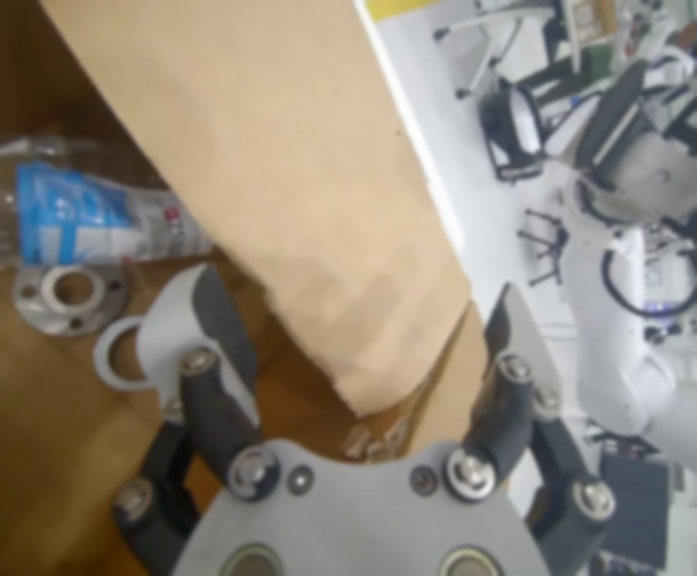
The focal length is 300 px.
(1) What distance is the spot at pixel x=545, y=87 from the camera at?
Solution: 224.3 cm.
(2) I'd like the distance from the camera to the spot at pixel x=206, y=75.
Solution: 9.7 cm.
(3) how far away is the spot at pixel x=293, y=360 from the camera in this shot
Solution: 24.0 cm.
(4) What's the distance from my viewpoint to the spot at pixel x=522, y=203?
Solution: 283.4 cm.
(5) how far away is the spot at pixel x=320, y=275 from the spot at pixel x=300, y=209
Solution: 3.0 cm.
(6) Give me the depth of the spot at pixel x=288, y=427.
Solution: 18.9 cm.
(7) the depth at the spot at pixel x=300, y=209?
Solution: 12.3 cm.
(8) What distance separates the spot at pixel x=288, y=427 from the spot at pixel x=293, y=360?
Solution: 6.0 cm.
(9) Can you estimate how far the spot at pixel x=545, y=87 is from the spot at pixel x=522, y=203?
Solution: 103.7 cm.
